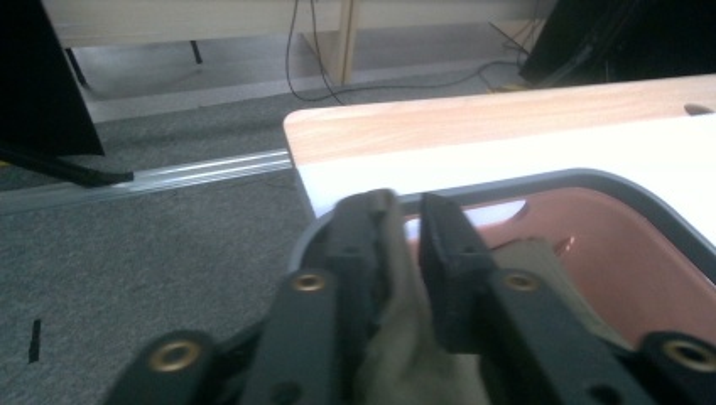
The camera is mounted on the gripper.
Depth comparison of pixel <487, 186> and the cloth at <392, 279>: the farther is pixel <487, 186>.
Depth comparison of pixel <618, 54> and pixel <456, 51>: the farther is pixel <456, 51>.
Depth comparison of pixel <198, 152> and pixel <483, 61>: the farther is pixel <483, 61>.
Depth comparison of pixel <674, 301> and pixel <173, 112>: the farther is pixel <173, 112>.
